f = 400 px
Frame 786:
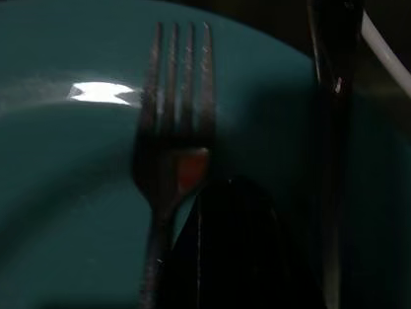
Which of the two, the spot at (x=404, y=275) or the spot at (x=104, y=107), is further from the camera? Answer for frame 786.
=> spot at (x=104, y=107)
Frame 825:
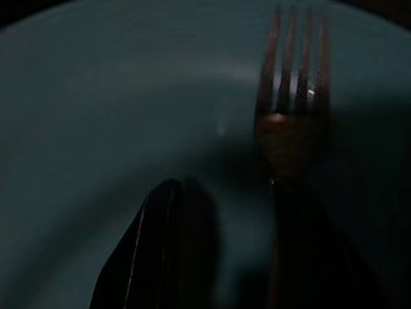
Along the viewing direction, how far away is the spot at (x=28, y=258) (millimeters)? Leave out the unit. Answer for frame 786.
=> 107
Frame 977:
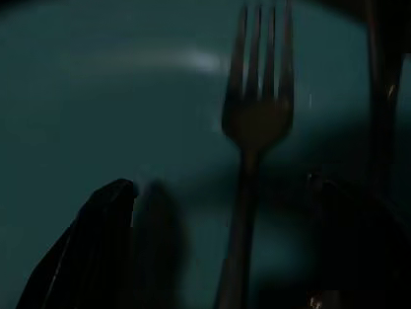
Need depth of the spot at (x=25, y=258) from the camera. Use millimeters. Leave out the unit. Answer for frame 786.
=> 107
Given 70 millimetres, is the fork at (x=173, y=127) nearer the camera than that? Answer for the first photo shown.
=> No.
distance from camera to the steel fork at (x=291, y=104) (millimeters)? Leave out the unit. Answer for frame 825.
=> 123
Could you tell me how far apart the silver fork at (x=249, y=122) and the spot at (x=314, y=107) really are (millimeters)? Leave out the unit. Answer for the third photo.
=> 22
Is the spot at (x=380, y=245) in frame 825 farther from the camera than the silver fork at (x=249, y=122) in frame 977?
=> No.
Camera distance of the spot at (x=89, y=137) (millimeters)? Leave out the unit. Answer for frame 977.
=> 134
